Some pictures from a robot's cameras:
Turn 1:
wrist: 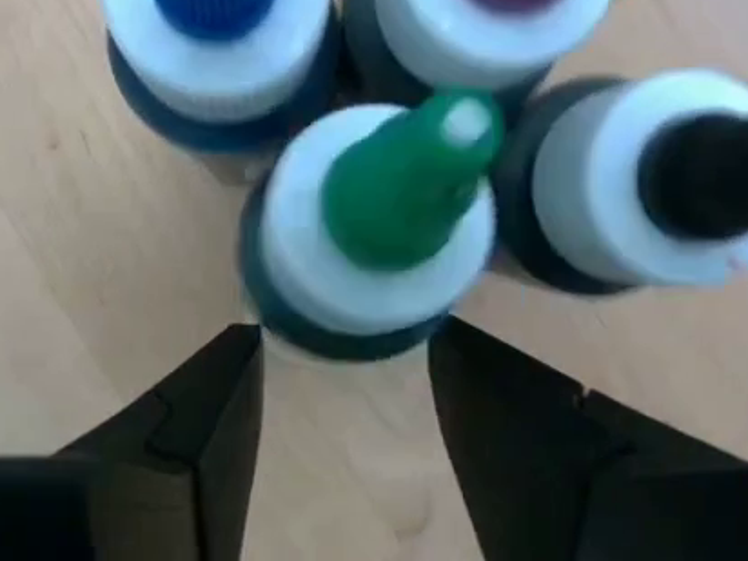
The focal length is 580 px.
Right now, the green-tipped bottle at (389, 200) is 5.2 cm from the gripper tips.
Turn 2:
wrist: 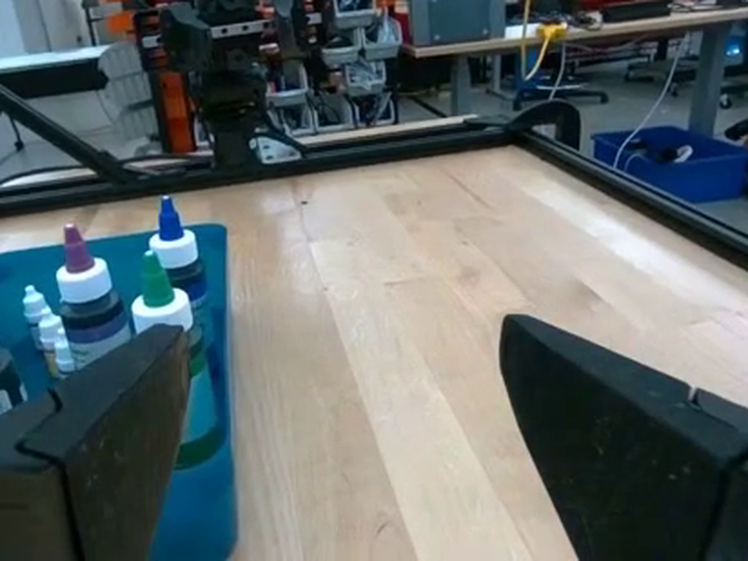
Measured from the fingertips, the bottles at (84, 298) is 24.1 cm away.
